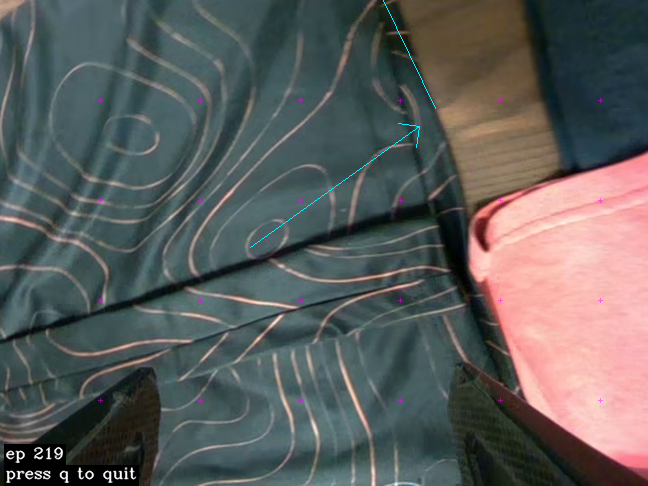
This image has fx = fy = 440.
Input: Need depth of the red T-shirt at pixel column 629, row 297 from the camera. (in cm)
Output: Roughly 18.8 centimetres.
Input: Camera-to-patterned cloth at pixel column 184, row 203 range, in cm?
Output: The camera is 22.6 centimetres from the patterned cloth at pixel column 184, row 203.
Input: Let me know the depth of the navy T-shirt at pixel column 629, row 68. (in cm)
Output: Maybe 17.4 centimetres.
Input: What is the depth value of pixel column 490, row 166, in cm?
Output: Somewhere near 20.1 centimetres.
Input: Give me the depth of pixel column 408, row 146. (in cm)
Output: The camera is 20.5 centimetres from pixel column 408, row 146.
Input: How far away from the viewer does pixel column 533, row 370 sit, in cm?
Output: Roughly 21.2 centimetres from the viewpoint.
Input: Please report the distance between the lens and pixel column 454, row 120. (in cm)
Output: 20.0 centimetres, roughly.
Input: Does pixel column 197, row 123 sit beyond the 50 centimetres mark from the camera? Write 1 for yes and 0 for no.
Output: 0
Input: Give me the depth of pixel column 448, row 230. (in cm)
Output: The camera is 20.9 centimetres from pixel column 448, row 230.
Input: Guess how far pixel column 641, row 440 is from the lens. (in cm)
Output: That's 20.0 centimetres.
